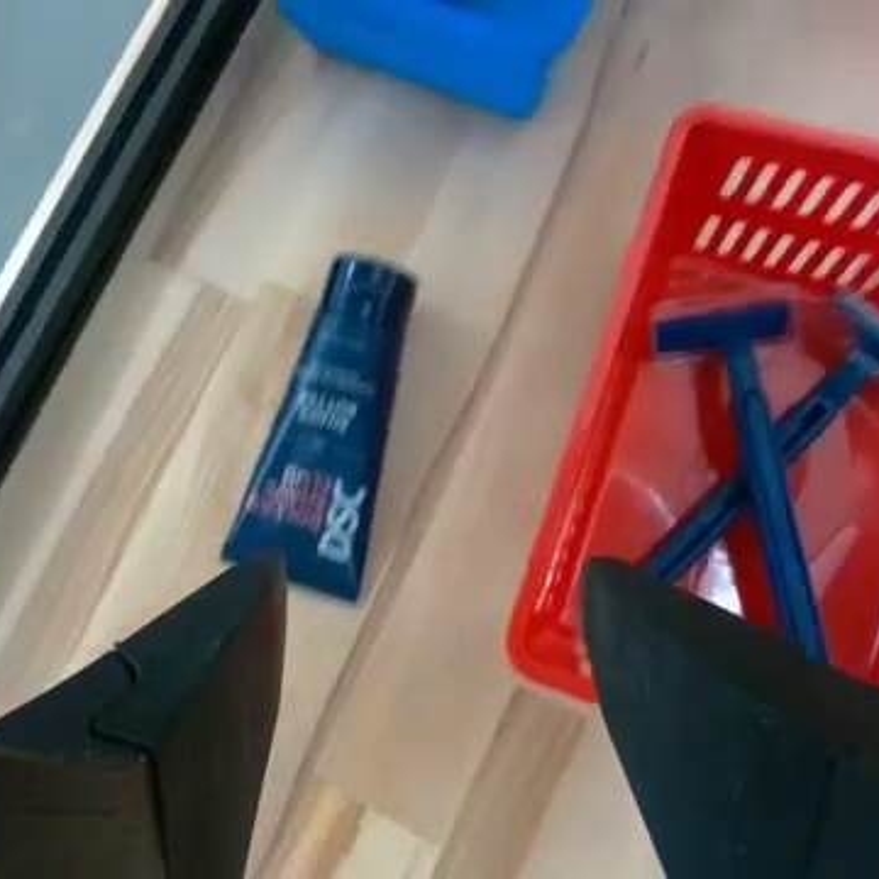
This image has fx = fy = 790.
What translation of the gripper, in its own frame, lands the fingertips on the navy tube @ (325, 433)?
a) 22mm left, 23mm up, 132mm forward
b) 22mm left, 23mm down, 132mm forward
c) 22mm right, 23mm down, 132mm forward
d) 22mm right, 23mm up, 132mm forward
b

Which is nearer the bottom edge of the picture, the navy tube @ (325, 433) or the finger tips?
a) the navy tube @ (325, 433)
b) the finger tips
b

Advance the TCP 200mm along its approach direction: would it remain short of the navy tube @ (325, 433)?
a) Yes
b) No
b

